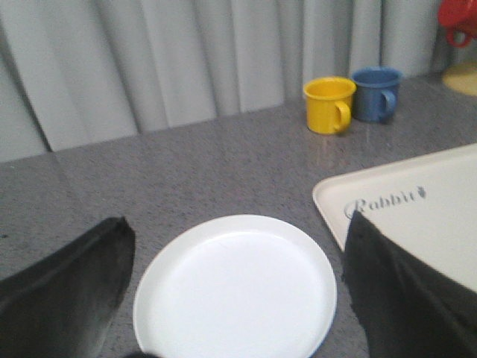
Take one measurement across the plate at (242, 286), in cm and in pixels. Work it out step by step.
Physical span ≈ 19.0 cm
Edges: (139, 286), (335, 286)
Span in pixels = 335 - 139 = 196 px
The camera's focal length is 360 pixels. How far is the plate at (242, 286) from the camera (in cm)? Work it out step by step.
Depth = focal length × physical span / span in pixels = 360 × 19.0 / 196 = 34.9 cm
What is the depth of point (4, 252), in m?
0.458
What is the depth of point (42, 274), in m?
0.075
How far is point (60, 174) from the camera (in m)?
0.591
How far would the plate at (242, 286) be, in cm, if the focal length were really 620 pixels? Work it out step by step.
Depth = focal length × physical span / span in pixels = 620 × 19.0 / 196 = 60.1 cm
